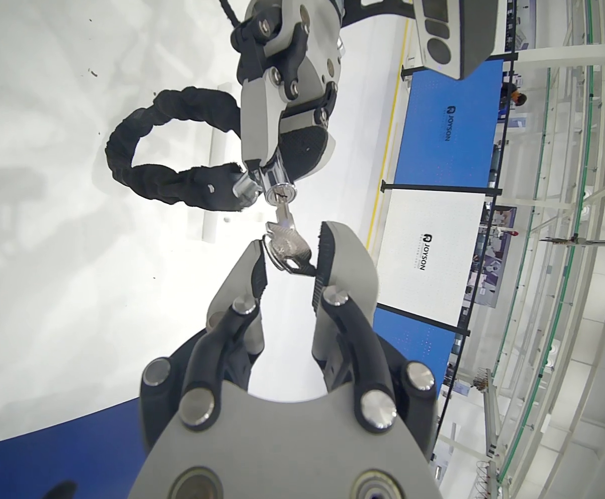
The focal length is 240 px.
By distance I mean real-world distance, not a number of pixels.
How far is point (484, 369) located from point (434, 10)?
19.863ft

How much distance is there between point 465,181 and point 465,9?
339.2cm

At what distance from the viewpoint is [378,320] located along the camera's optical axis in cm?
338.7

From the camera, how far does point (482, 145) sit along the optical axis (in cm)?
269.6

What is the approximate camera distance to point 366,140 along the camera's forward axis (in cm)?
248.4

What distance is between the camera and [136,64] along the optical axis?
327 mm

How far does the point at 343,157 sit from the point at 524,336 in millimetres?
4801

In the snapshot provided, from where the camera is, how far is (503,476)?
395.3cm

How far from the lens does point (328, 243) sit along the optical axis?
11.1 cm

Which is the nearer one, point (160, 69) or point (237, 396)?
point (237, 396)

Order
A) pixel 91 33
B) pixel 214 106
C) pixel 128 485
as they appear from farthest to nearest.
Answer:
pixel 128 485, pixel 91 33, pixel 214 106

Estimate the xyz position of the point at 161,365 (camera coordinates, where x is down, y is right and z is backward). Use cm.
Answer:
(3.3, -4.0, -6.6)

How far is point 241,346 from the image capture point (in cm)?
7.6

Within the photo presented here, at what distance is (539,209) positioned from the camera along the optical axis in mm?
3913

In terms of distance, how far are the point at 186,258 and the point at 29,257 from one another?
0.225 metres

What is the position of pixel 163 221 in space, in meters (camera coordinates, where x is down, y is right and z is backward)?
(-0.049, -0.251, -0.416)

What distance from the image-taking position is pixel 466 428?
15.485ft

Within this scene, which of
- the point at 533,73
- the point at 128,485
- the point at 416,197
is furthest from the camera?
the point at 533,73

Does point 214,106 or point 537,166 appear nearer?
point 214,106

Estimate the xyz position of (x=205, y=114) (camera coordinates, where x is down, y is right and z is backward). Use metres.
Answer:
(-0.094, -0.068, -0.160)

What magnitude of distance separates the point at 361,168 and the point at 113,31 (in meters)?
2.471

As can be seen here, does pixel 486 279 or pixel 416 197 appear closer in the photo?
pixel 416 197

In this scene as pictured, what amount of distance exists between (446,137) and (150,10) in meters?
3.380
